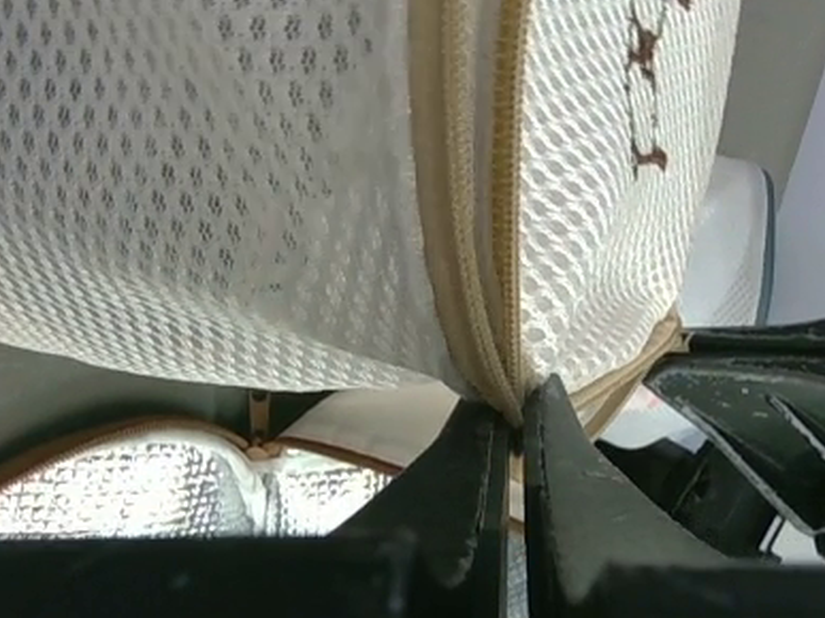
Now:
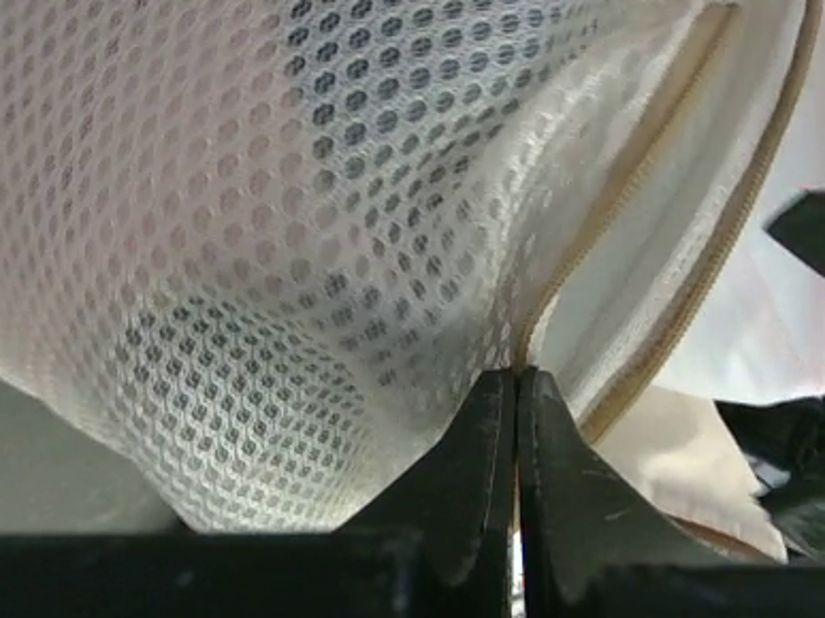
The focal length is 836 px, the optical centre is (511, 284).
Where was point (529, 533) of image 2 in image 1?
on the gripper
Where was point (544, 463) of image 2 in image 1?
on the gripper
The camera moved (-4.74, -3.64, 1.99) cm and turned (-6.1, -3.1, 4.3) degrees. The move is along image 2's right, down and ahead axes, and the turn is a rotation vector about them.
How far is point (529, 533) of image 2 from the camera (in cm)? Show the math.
In image 1: it moves with the camera, so can't triangulate
Estimated depth ≈ 8.0 cm
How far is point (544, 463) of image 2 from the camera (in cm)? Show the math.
In image 1: it moves with the camera, so can't triangulate
Estimated depth ≈ 9.8 cm
